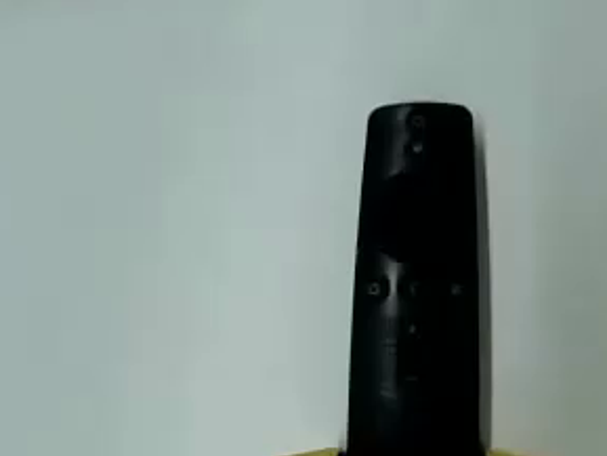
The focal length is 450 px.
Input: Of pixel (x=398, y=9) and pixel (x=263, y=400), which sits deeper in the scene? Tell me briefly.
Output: The more distant is pixel (x=398, y=9).
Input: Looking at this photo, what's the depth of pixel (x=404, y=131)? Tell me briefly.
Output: That's 13.3 cm.
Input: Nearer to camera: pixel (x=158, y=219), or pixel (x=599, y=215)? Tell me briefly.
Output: Pixel (x=599, y=215), by the look of it.
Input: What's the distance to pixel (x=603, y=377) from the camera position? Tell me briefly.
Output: I'd say 11.3 cm.
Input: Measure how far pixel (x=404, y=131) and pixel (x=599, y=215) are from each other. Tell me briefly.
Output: That's roughly 7.7 cm.
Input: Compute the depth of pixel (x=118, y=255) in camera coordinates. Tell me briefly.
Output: Somewhere near 18.2 cm.
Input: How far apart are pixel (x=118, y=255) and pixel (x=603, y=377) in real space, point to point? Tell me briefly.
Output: ~19.2 cm
